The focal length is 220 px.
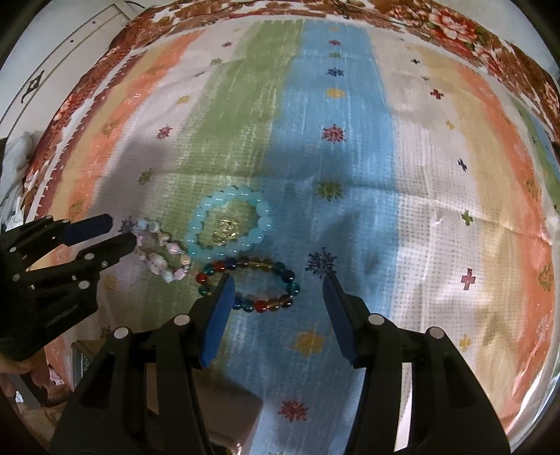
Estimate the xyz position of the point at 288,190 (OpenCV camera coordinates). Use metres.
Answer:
(0.007, -0.029, 0.172)

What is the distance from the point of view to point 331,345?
13.3 cm

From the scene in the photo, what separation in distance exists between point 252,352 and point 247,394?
0.04m

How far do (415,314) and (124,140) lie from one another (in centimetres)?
37.8

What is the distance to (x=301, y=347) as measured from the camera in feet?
0.45

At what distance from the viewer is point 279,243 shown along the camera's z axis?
16.1 cm

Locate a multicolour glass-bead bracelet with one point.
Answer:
(251,285)

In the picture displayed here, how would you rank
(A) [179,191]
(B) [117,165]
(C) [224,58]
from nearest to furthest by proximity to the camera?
1. (A) [179,191]
2. (B) [117,165]
3. (C) [224,58]

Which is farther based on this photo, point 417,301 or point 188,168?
point 188,168

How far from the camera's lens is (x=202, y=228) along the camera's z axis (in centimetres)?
17.1

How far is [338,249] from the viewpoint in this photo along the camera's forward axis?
15.4 centimetres

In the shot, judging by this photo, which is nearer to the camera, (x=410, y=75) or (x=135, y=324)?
(x=135, y=324)

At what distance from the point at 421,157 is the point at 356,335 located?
0.18m

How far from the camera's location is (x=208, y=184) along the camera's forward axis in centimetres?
18.3

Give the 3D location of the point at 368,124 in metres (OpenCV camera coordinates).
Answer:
(0.088, -0.101, 0.183)

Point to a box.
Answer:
(224,410)

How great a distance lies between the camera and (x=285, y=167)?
0.18 metres

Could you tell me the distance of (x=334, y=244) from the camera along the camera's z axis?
156 millimetres

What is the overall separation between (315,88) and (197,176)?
162 millimetres
